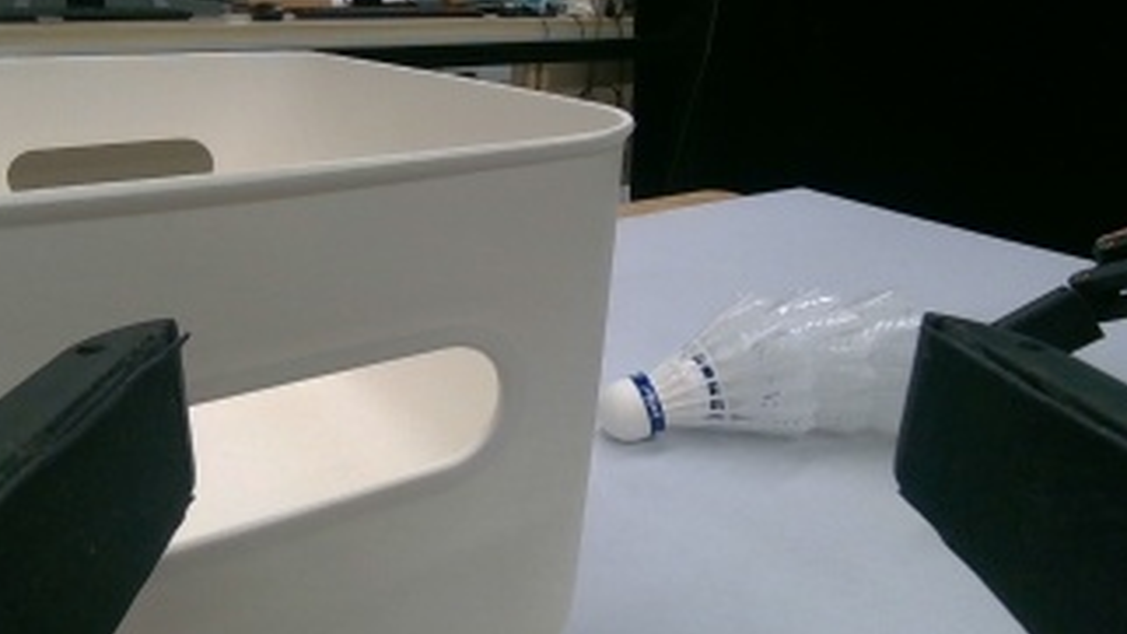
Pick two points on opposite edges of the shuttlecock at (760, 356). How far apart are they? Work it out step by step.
Actual size ~ 5.6 cm
Edge pixels: (759, 300), (762, 433)
Size in the image = sqrt((762 - 759)**2 + (433 - 300)**2) = 133 px
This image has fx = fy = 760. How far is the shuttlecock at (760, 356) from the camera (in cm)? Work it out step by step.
Depth = focal length * actual size / size in the image = 760 * 5.6 / 133 = 32.0 cm
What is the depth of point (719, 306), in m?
0.46
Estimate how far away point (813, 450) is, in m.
0.31
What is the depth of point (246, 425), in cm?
31.8
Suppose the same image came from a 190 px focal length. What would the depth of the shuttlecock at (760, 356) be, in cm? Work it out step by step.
Depth = focal length * actual size / size in the image = 190 * 5.6 / 133 = 8.0 cm
